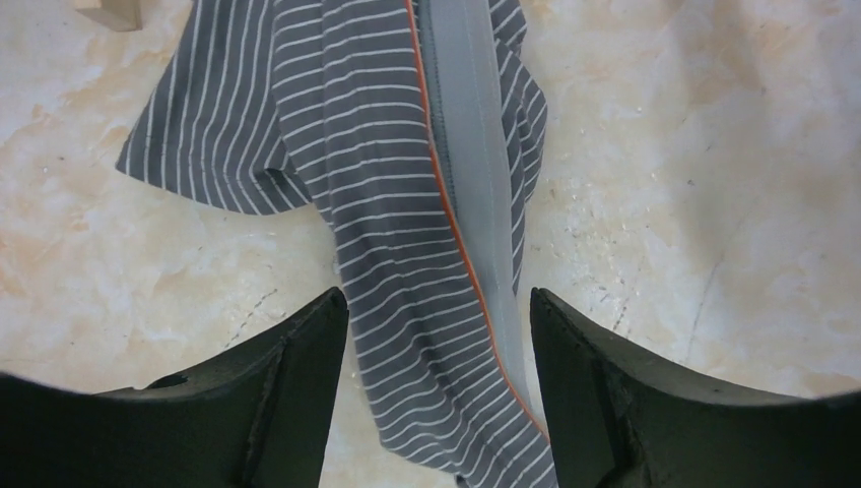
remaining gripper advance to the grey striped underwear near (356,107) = 6 cm
